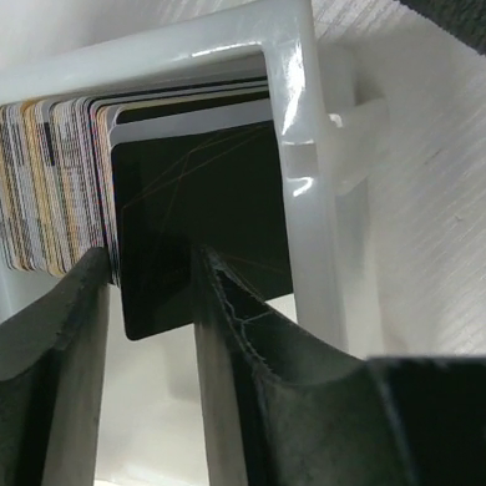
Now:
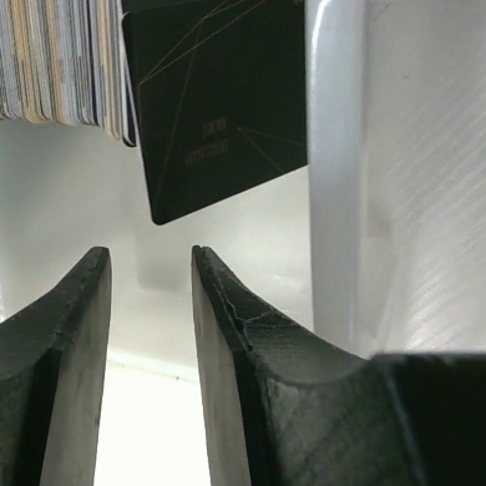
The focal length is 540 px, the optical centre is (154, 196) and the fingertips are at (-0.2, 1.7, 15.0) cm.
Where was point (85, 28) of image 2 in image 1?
[96, 201]
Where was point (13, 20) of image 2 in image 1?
[35, 191]
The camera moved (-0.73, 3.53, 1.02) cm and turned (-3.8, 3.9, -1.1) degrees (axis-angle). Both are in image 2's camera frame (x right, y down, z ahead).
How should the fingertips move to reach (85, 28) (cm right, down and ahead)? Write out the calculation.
Same point in image 1: (96, 201)
Lens distortion: small
Without the rotation = (96, 201) rotated by (3.8, -3.9, 1.1) degrees = (59, 164)
Parallax in y = 164 - 28 = 136 px
Pixels from centre = 164 - 196 = -32 px
Depth = (focal length · move down - pixels from centre · move ahead) / parallax = (540 · 3.53 - (-32) · 1.02) / 136 = (1906.2 - (-32.64)) / 136 = 1938.84 / 136 = 14.3 cm
Right of the camera = (x - centre x) · depth / focal length = (85 - 154) · 14.3 / 540 = -1.8 cm
Down from the camera = (y - centre y) · depth / focal length = (28 - 196) · 14.3 / 540 = -4.4 cm
Offset = (right, down, depth) - fingertips = (-1.8, -4.4, 14.3) - (-0.2, 1.7, 15.0) = (-1.6, -6.1, -0.7) cm
Would the fingertips close on that exact spot? no
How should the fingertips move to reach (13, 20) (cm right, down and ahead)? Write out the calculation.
Same point in image 1: (35, 191)
Lens distortion: small
Without the rotation = (35, 191) rotated by (3.8, -3.9, 1.1) degrees = (-4, 152)
Parallax in y = 152 - 20 = 132 px
Pixels from centre = 152 - 196 = -44 px
Depth = (focal length · move down - pixels from centre · move ahead) / parallax = (540 · 3.53 - (-44) · 1.02) / 132 = (1906.2 - (-44.88)) / 132 = 1951.08 / 132 = 14.8 cm
Right of the camera = (x - centre x) · depth / focal length = (13 - 154) · 14.8 / 540 = -3.9 cm
Down from the camera = (y - centre y) · depth / focal length = (20 - 196) · 14.8 / 540 = -4.8 cm
Offset = (right, down, depth) - fingertips = (-3.9, -4.8, 14.8) - (-0.2, 1.7, 15.0) = (-3.7, -6.5, -0.2) cm
Would the fingertips close on that exact spot? no
